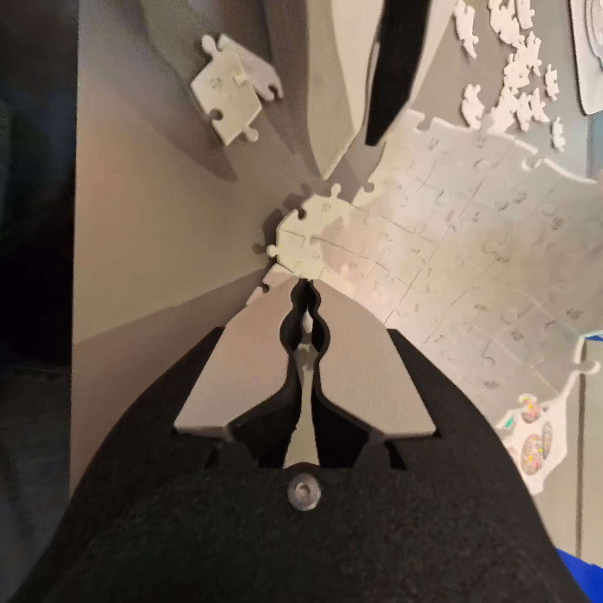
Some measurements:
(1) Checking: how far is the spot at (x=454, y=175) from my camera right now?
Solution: 4.9 inches
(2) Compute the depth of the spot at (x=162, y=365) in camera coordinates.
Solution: 4.5 inches
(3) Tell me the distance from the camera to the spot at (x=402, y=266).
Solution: 5.7 inches
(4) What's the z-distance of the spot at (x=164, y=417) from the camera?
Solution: 2.6 inches
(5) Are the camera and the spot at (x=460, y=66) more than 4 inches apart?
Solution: Yes
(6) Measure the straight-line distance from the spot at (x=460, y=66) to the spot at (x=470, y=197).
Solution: 7.3 inches
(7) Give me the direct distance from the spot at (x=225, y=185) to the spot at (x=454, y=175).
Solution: 4.2 inches
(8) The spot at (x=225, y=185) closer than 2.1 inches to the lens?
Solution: No
